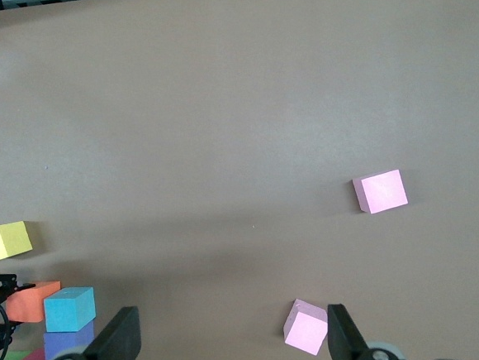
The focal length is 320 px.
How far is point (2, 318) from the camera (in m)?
0.522
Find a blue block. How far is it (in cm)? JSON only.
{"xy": [70, 307], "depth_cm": 56.4}
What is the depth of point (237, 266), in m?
0.602
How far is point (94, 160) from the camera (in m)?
0.607
